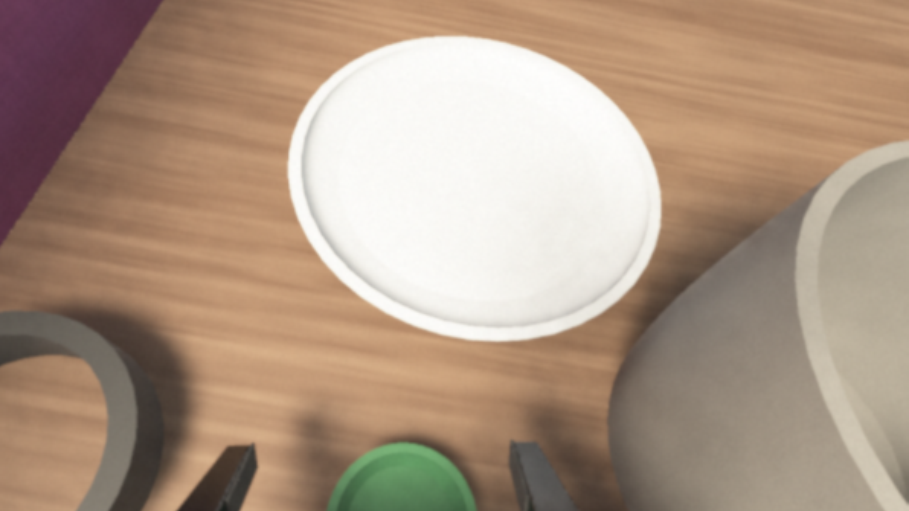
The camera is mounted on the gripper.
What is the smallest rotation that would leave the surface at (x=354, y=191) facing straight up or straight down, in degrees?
0 deg
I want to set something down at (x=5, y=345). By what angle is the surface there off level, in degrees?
90 deg
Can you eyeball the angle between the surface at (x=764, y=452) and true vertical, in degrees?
1 deg
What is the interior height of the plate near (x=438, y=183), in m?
0.011 meters
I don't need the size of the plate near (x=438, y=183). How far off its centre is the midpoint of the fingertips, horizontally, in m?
0.139 meters
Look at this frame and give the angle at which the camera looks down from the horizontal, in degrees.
60 deg
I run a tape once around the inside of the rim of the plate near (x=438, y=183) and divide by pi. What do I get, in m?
0.166 meters
